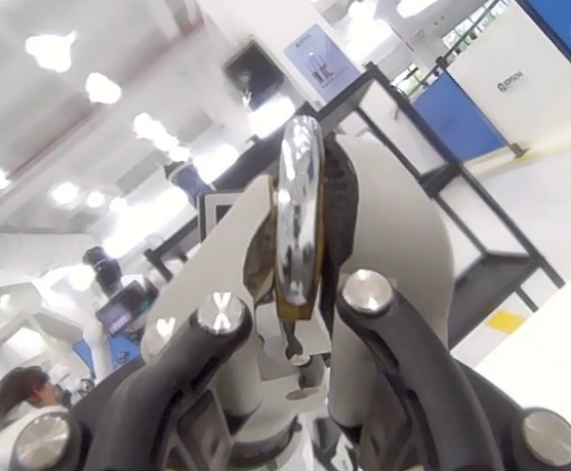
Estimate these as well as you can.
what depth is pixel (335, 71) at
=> 366.7 centimeters
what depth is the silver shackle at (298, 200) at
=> 10.6 centimeters
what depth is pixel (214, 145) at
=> 599.4 centimeters
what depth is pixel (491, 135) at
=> 430.2 centimeters
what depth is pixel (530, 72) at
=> 333.1 centimeters
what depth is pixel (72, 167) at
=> 568.4 centimeters
